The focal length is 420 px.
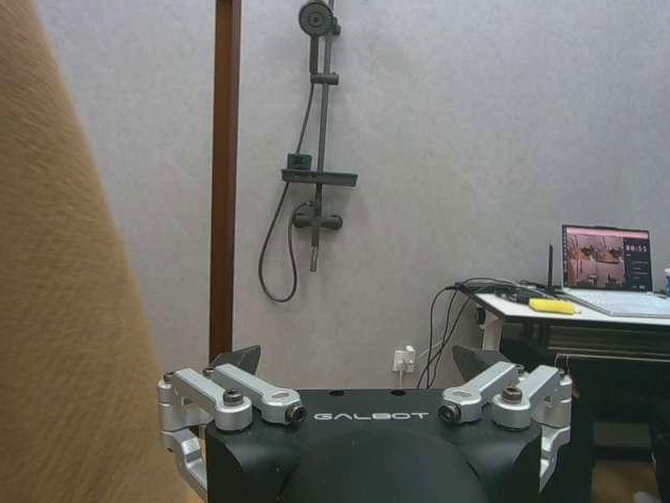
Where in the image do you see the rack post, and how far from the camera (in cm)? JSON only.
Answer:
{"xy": [225, 178], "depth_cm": 84.8}

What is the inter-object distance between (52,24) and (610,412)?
2.32 meters

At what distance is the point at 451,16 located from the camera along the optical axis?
1593 millimetres

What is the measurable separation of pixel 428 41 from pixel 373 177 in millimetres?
554

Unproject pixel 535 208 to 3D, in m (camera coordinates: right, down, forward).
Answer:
(0.806, -0.175, 1.675)

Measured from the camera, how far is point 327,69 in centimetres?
155.4

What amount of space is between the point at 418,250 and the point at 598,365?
0.73 metres

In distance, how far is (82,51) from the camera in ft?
5.23

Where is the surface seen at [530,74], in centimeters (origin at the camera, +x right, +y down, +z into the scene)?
(76.1, -68.7, 161.8)

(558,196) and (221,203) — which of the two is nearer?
(221,203)

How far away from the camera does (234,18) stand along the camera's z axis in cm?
81.3

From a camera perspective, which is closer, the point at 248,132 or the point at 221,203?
the point at 221,203

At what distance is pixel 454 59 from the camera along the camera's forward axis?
1611 mm

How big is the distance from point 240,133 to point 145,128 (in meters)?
0.37

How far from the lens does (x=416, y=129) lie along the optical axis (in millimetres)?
1638

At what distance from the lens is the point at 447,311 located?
1696 millimetres

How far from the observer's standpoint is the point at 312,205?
1614 mm

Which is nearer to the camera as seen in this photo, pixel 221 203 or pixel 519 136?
pixel 221 203
